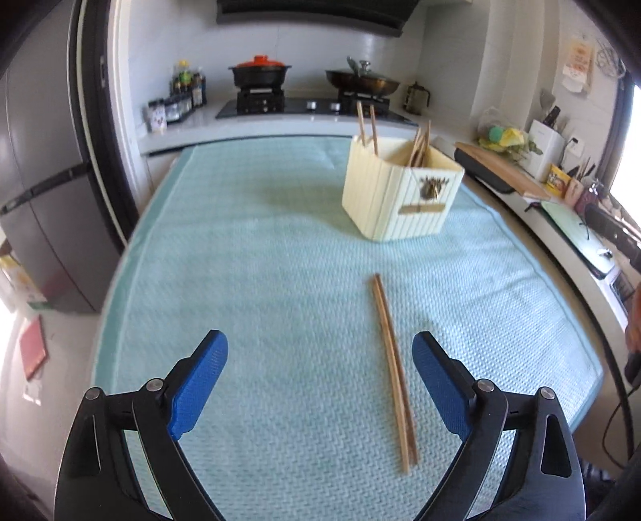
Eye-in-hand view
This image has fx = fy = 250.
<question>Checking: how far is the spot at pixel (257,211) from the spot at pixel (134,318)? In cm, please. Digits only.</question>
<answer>25</answer>
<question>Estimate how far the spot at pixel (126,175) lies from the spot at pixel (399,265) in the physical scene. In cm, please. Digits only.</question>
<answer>78</answer>
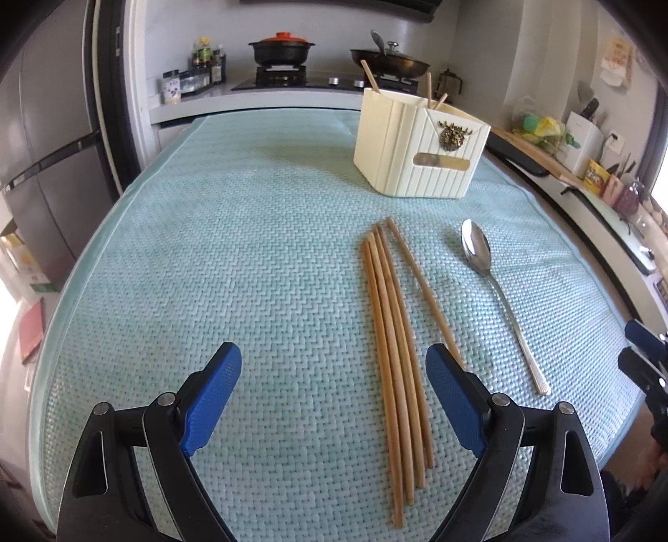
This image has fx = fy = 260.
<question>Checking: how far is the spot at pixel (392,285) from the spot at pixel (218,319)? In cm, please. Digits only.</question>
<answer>14</answer>
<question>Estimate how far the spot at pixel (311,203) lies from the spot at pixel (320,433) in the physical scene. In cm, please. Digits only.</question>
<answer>24</answer>
